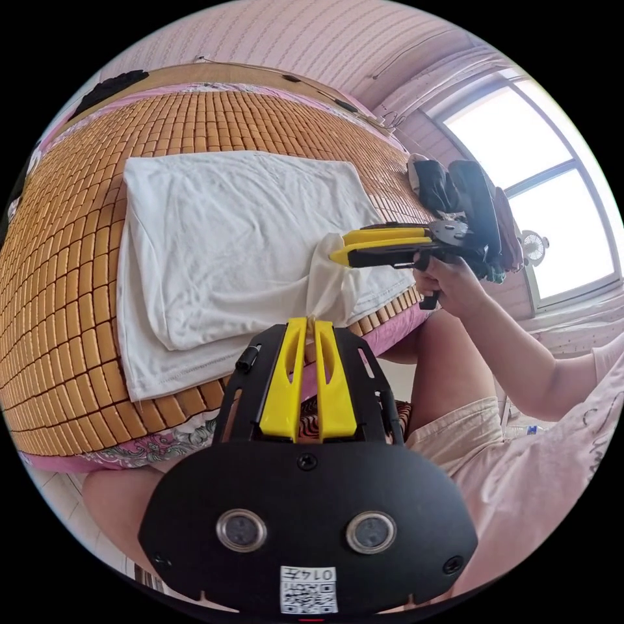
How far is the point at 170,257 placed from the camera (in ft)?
0.52

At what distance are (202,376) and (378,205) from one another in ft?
1.70

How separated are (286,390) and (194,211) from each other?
0.24 metres

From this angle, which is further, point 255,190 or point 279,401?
point 255,190

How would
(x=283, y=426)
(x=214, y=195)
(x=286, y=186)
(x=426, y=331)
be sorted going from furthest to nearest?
(x=426, y=331) → (x=286, y=186) → (x=214, y=195) → (x=283, y=426)

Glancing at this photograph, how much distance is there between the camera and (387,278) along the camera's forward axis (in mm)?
338

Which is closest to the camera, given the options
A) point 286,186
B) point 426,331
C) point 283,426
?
point 283,426

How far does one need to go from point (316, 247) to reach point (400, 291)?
0.659ft

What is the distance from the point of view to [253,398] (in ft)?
0.23

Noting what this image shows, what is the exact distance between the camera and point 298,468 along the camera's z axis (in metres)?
0.04

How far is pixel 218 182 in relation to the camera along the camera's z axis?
0.678 feet

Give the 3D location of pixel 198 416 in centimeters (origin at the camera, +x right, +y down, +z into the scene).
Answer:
(-12.4, 10.4, 15.7)

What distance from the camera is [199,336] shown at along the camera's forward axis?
0.17 metres

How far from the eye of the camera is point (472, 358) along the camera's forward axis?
1.039ft

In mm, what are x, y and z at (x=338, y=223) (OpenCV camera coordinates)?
(45, -175, 306)

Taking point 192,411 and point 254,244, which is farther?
point 254,244

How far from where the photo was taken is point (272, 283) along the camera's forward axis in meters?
0.22

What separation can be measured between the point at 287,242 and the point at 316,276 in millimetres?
69

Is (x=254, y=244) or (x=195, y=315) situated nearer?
(x=195, y=315)

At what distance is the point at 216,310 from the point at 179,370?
0.07 m

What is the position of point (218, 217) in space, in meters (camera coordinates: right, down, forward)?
(-0.124, -0.133, 0.199)

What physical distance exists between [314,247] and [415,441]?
37.7cm

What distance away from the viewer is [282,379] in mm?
78
